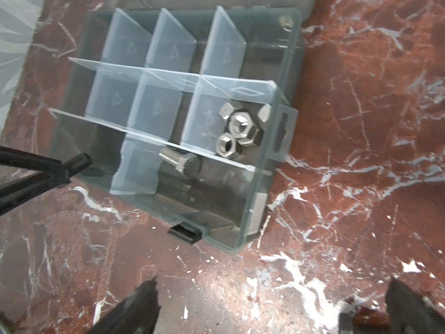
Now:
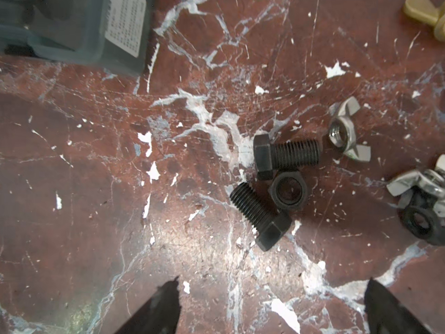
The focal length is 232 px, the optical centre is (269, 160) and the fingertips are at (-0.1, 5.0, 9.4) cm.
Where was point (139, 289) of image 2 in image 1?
out of view
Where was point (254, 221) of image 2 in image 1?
out of view
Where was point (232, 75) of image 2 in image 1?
[322, 251]
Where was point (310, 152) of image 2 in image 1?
out of view
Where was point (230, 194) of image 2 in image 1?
out of view
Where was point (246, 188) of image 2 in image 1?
out of view
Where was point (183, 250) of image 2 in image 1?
out of view
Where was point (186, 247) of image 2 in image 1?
out of view
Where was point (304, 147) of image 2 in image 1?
out of view
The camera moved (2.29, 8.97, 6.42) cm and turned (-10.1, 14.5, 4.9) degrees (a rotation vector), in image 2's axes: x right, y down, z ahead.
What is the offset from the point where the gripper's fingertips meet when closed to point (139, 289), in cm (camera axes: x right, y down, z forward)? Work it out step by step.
In image 1: out of view, so can't triangulate
Depth ≈ 17.5 cm
Right of the camera ≈ -9.8 cm
Down from the camera ≈ 9.2 cm
Offset = (right, down, depth) − fingertips = (-9.8, 9.2, 17.5) − (-0.1, 5.0, 9.4) = (-9.7, 4.2, 8.1) cm
Would the fingertips close on that exact spot? no
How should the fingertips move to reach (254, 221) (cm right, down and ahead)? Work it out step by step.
In image 1: out of view, so can't triangulate
Depth ≈ 14.2 cm
Right of the camera ≈ -0.9 cm
Down from the camera ≈ 3.5 cm
Offset = (right, down, depth) − fingertips = (-0.9, 3.5, 14.2) − (-0.1, 5.0, 9.4) = (-0.8, -1.5, 4.8) cm
Would the fingertips close on that exact spot? no
